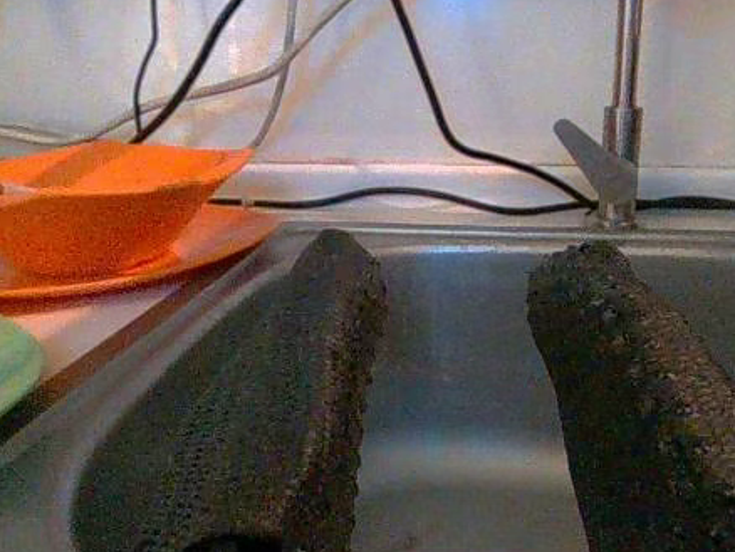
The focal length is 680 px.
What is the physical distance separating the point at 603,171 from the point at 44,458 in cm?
35.1

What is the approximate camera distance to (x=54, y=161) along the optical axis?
0.477 meters

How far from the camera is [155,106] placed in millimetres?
538

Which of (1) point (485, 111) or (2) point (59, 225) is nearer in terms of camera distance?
(2) point (59, 225)

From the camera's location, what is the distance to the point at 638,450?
0.231 ft

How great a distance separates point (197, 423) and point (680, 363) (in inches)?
1.97

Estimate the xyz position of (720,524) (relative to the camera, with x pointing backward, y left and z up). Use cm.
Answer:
(-5.9, -3.2, -2.2)

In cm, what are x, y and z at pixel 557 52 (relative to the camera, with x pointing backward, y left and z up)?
(-48.6, -14.4, 16.9)

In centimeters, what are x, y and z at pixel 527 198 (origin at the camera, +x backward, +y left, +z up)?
(-50.7, -12.4, 6.0)

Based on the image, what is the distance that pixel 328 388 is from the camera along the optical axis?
69 mm

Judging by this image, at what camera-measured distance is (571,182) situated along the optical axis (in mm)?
497

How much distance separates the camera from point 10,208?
33.6cm

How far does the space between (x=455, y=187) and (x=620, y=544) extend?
1.509 ft

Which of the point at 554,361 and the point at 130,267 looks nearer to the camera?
the point at 554,361

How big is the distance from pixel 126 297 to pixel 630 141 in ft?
1.108

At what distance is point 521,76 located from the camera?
0.497 meters

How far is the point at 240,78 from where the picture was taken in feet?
1.602

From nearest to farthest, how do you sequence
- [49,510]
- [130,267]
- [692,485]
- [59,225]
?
[692,485] → [49,510] → [59,225] → [130,267]

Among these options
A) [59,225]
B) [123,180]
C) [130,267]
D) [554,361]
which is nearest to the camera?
[554,361]

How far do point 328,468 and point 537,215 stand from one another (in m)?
0.463

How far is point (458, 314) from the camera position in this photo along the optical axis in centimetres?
46.5

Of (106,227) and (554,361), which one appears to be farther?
(106,227)

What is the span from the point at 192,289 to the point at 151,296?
21 millimetres
